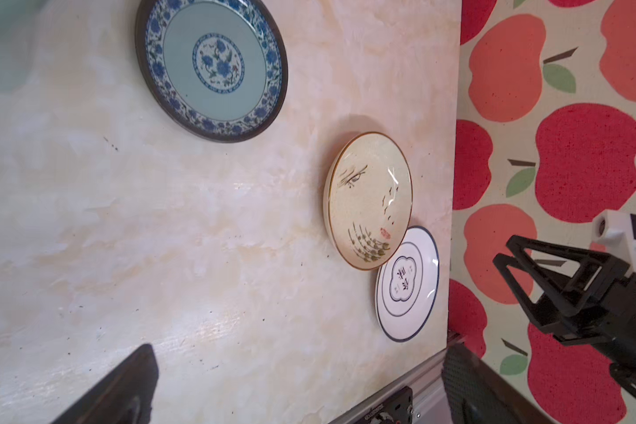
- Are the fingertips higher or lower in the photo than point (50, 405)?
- higher
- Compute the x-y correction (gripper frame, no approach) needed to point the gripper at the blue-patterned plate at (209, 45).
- left by 86 millimeters / up by 74 millimeters
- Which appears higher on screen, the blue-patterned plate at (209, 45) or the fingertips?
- the blue-patterned plate at (209, 45)
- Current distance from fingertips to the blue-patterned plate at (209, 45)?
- 282 millimeters
